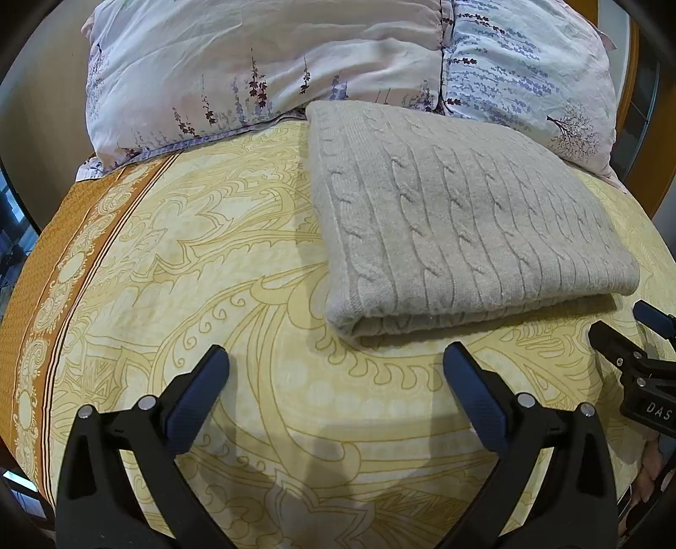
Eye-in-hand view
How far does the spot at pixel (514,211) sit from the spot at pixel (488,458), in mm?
128

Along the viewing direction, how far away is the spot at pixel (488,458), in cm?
7.9

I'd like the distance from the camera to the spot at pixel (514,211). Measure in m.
0.117

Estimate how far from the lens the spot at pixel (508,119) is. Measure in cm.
23.8

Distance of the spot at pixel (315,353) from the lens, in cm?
11.5

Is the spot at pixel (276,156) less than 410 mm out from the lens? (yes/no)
yes

